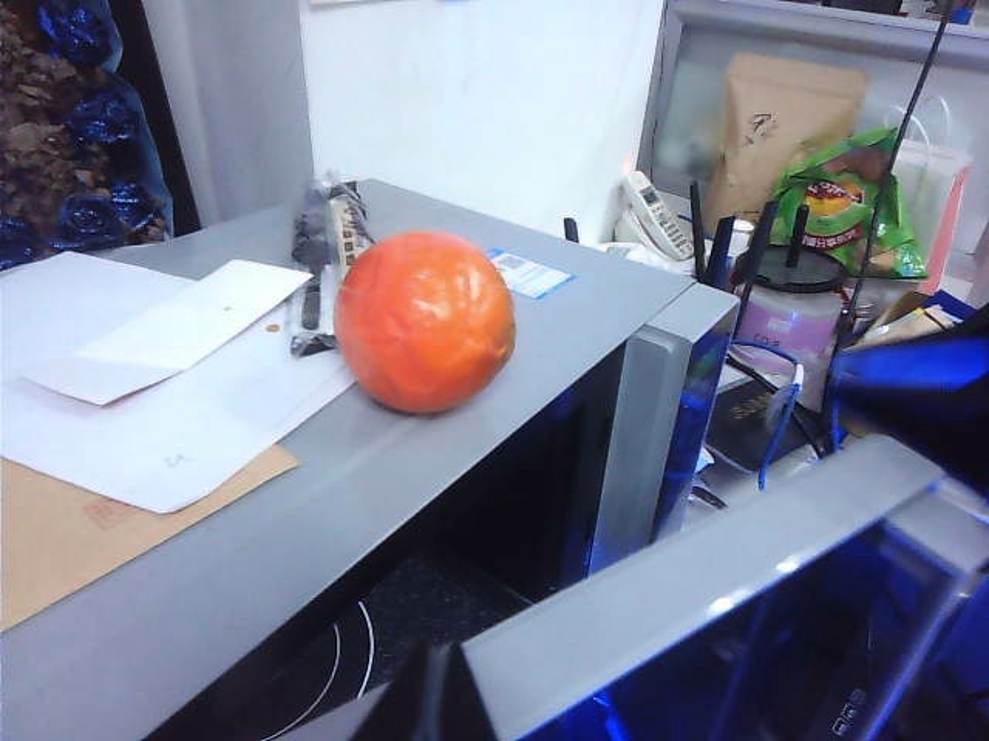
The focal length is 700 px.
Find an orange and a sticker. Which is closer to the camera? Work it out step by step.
Orange: pixel (425, 321), depth ≈ 26.8 cm
Sticker: pixel (529, 274), depth ≈ 43.9 cm
Comparison: 26.8 < 43.9
Closer to the camera: orange
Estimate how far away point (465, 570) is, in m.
0.517
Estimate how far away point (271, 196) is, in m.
0.712
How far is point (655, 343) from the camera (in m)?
0.391
